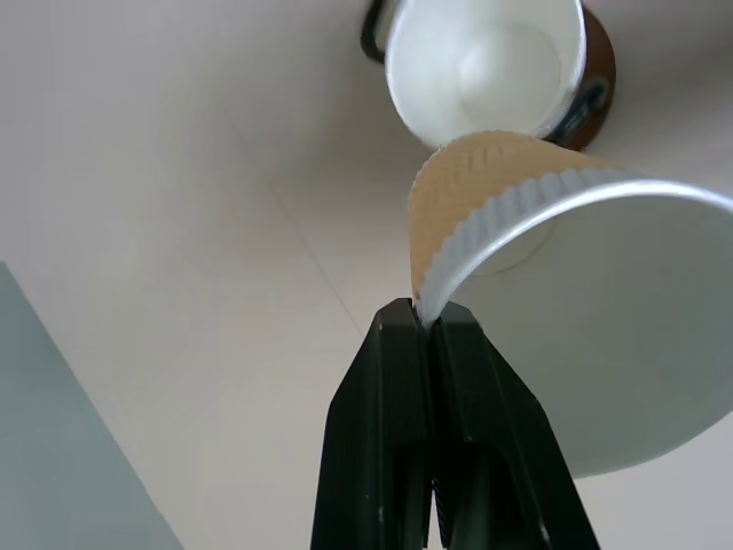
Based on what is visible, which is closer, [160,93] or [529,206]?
[529,206]

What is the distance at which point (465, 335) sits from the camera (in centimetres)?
7.4

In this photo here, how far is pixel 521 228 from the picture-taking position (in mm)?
70

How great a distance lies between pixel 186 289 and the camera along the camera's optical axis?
1.418 feet

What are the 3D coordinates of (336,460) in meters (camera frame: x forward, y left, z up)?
(0.061, 0.004, -0.025)

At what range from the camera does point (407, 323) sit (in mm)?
78

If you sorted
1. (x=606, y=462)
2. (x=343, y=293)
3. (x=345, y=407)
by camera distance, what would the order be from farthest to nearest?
(x=343, y=293)
(x=606, y=462)
(x=345, y=407)

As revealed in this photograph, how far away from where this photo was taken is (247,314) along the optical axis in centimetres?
40.8

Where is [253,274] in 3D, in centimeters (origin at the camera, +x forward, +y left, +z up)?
(39.6, 9.9, 0.3)

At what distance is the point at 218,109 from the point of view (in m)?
0.364

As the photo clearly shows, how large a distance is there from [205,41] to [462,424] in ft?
1.252

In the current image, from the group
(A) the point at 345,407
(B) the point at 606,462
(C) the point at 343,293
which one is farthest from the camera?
(C) the point at 343,293

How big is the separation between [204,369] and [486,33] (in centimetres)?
37.7

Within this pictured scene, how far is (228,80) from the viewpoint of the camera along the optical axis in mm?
352

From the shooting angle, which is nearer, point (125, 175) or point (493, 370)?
point (493, 370)

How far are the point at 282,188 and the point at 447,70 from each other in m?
0.168

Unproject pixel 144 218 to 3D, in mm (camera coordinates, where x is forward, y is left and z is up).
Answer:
(430, 212, 57)

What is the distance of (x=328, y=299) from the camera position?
0.370 meters

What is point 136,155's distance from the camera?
413mm

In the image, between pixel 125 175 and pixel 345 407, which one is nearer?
pixel 345 407

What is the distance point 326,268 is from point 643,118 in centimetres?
23.2

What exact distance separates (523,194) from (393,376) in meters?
0.037

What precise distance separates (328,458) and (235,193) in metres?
0.349
